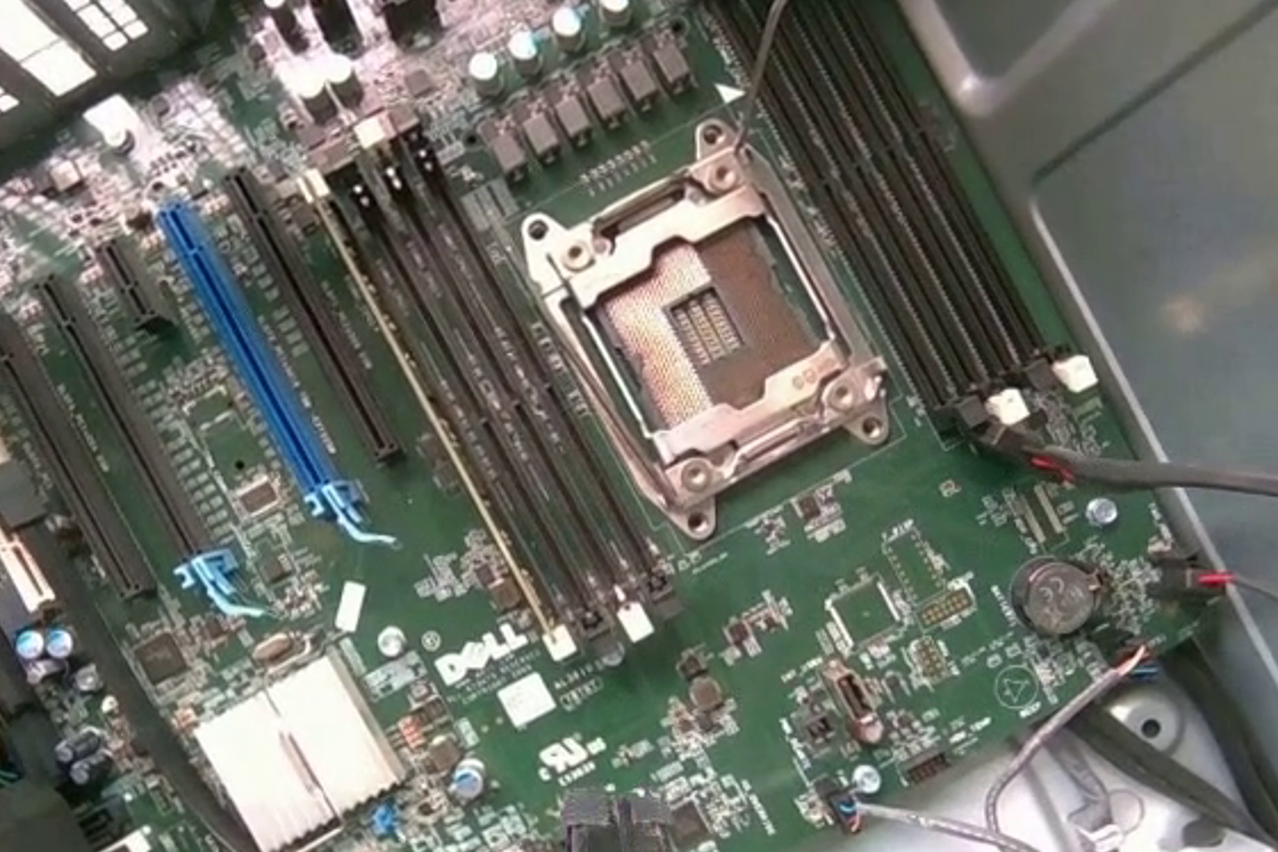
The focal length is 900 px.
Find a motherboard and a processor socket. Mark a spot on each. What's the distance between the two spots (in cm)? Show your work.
Motherboard: at (486, 427), depth ~ 25.5 cm
Processor socket: at (721, 354), depth ~ 25.5 cm
Gap across the image ~ 7.0 cm
Depth gap = 25.5 - 25.5 = 0.0 cm
Total distance = sqrt(gap across the image**2 + depth gap**2) = sqrt(7.0**2 + 0.0**2) = 7.0 cm
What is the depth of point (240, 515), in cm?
26.0
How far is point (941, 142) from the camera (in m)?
0.253
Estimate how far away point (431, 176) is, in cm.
25.3
